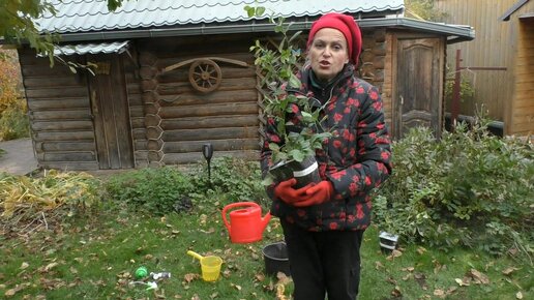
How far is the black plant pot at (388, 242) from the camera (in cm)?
414.8
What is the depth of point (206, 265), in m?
3.73
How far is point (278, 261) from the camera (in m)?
3.71
